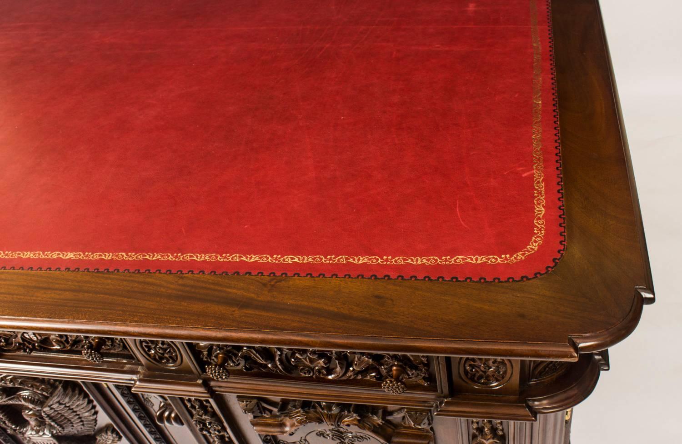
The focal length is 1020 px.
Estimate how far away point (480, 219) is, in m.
1.58
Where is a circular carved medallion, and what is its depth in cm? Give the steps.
Position in the image: (485, 371)
Endpoints: (459, 369), (511, 373)
Size in the image = √((511 - 459)² + (373 - 369)²) = 52 px
Physical size ≈ 7.7 cm
Distance from the camera = focal length × physical size / size in the image = 1020 × 7.7 / 52 = 151.0 cm
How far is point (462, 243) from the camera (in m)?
1.55
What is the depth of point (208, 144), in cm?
185.0
